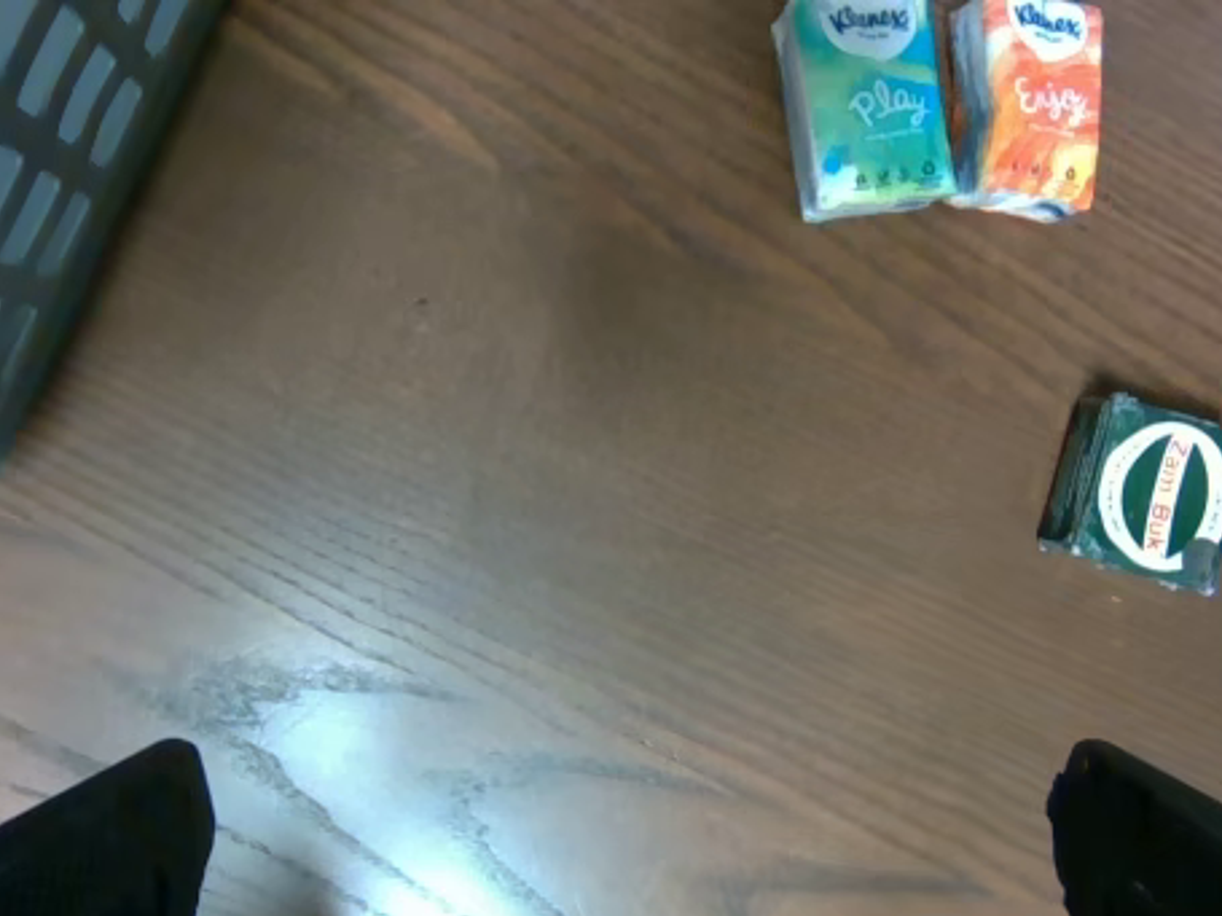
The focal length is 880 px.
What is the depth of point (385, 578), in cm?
31.7
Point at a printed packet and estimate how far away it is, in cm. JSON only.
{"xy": [1027, 41], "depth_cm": 30.2}
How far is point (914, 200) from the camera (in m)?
0.31
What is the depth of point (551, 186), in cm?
31.9
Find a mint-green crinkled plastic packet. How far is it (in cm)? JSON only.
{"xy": [860, 52], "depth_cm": 29.9}
